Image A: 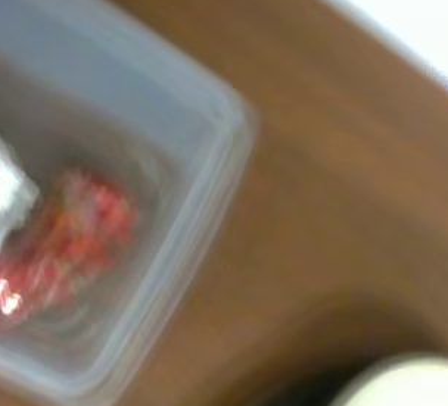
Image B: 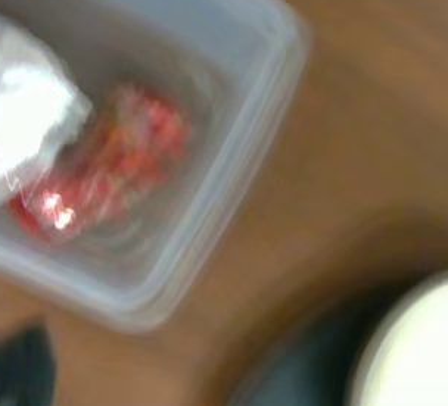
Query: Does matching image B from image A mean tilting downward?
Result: Yes
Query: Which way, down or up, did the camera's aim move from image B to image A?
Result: Up
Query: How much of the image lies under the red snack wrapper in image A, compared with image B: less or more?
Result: Less
